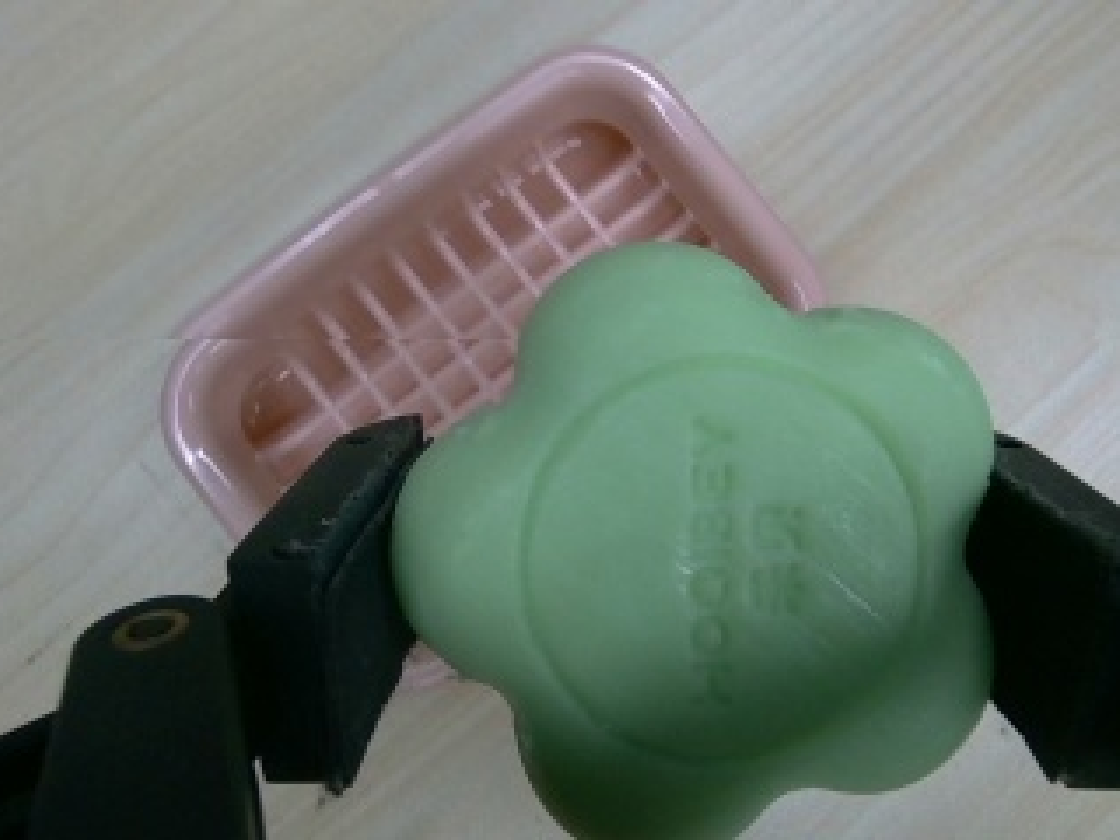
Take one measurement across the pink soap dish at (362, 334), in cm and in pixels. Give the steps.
True size ~ 12.1 cm
Opposite edges: (166, 390), (731, 162)
Size in the image = sqrt((731 - 166)**2 + (390 - 162)**2) = 609 px
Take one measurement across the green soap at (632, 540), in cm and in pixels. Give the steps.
True size ~ 5.7 cm
Opposite edges: (393, 540), (960, 540)
Size in the image = 960 - 393 = 567 px
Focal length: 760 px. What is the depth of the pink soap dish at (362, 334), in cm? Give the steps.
Depth = focal length * true size / size in the image = 760 * 12.1 / 609 = 15.1 cm
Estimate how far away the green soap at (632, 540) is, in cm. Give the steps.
Depth = focal length * true size / size in the image = 760 * 5.7 / 567 = 7.6 cm
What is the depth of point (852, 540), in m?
0.071
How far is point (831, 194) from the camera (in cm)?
18.6
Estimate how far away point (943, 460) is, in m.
0.074
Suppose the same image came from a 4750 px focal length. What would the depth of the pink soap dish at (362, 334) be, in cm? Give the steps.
Depth = focal length * true size / size in the image = 4750 * 12.1 / 609 = 94.4 cm
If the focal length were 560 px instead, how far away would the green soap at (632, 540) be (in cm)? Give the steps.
Depth = focal length * true size / size in the image = 560 * 5.7 / 567 = 5.6 cm
